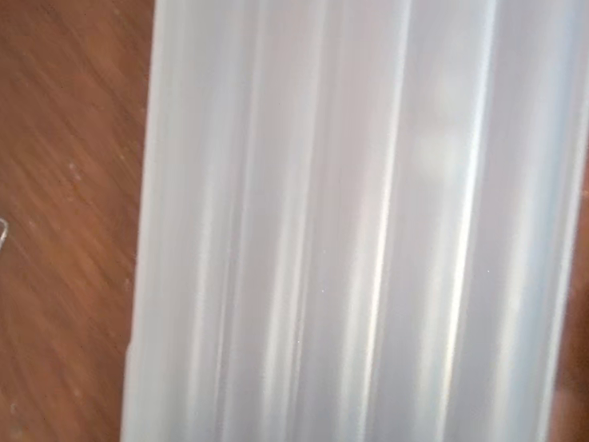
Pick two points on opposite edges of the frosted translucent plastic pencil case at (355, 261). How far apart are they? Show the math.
Physical span ≈ 8.8 cm
Opposite edges: (139, 244), (568, 278)
Span in the image = √((568 - 139)² + (278 - 244)²) = 430 px
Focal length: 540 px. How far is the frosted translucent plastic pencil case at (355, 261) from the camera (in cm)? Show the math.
Depth = focal length · physical span / span in the image = 540 · 8.8 / 430 = 11.1 cm
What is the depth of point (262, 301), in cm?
11.3
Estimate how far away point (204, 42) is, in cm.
10.6
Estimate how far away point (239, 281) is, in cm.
11.3
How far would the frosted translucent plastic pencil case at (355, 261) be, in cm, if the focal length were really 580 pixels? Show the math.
Depth = focal length · physical span / span in the image = 580 · 8.8 / 430 = 11.9 cm
